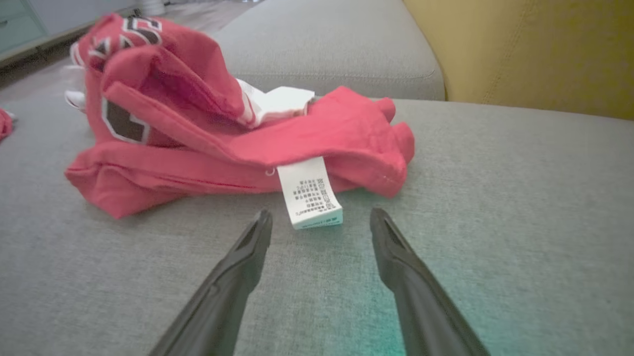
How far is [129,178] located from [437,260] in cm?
17.3

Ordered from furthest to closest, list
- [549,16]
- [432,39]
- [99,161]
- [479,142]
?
[432,39], [549,16], [479,142], [99,161]

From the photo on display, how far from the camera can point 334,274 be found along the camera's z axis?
12.3 cm

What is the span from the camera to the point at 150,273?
127mm

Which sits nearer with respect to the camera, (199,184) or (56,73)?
(199,184)

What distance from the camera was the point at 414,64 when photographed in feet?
1.43

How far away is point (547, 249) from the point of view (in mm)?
129

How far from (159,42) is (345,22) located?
0.52m

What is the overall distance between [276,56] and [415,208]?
425 millimetres

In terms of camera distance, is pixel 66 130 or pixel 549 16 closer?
pixel 66 130

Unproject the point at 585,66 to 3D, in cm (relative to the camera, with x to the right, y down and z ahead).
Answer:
(35.0, -17.3, 29.7)

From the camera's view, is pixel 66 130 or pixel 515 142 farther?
pixel 66 130

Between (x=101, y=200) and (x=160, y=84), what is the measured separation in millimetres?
77

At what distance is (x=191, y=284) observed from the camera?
4.81 inches

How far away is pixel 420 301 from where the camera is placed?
67 mm

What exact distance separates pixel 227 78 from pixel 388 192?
0.15m

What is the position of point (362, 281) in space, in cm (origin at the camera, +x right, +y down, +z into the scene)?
(2.2, 4.1, 12.0)

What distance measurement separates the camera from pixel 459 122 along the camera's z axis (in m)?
0.23

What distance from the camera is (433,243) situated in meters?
0.13

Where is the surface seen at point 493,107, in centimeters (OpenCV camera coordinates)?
(18.4, -9.5, 25.1)

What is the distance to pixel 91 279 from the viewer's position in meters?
0.13

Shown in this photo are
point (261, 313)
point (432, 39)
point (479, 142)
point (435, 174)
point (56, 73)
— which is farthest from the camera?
point (56, 73)

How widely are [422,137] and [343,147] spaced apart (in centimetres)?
10.4
